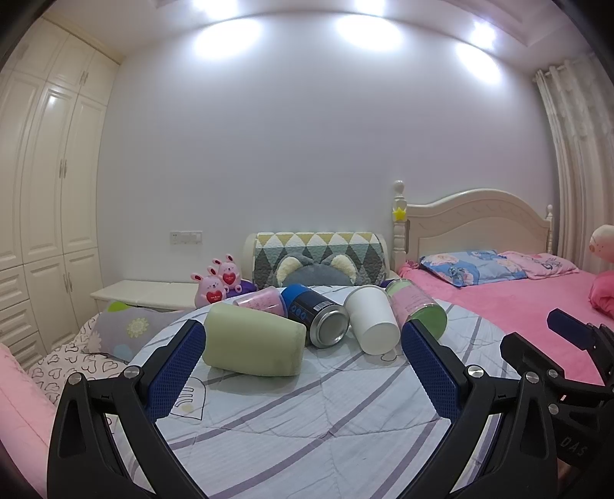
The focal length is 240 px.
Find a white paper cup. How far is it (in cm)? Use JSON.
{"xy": [372, 320], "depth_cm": 27.4}
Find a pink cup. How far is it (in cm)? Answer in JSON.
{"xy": [261, 299], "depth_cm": 34.6}
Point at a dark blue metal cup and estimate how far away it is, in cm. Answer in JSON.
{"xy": [316, 317], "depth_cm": 29.3}
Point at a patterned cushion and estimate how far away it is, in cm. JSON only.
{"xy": [319, 257], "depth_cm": 116.2}
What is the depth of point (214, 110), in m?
1.250
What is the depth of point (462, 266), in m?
1.030
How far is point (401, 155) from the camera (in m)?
1.263
